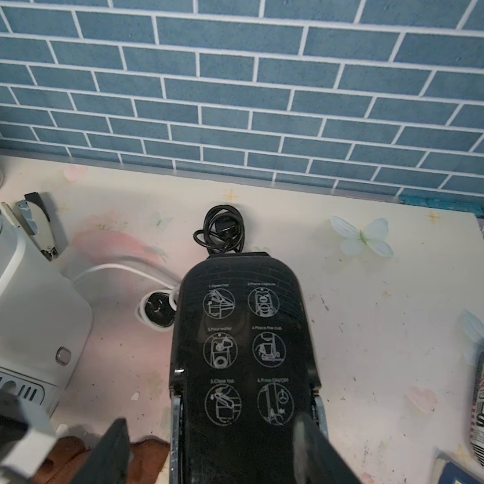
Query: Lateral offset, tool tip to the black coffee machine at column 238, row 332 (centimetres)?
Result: right 2.3 centimetres
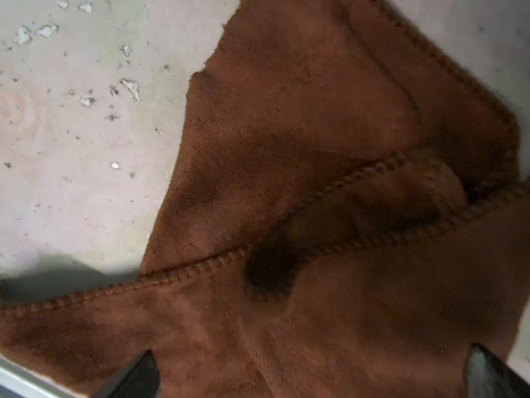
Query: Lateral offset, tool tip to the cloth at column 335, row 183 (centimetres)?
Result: right 1.3 centimetres
